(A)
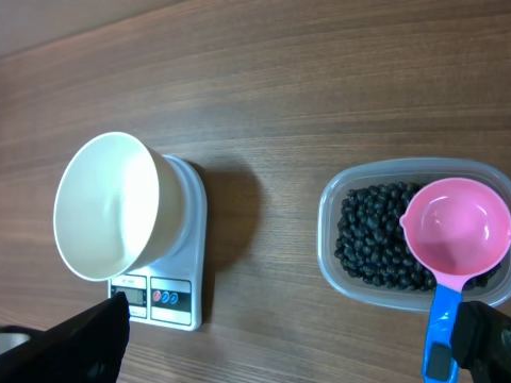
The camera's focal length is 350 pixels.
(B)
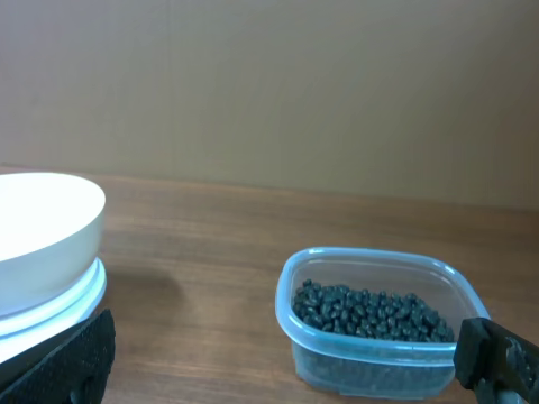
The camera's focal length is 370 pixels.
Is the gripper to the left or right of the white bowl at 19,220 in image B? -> right
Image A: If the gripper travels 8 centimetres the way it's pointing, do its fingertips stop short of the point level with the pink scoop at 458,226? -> yes
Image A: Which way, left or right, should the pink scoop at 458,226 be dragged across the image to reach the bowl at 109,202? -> left
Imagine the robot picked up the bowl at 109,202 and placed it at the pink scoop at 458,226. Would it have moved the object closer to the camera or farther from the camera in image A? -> closer
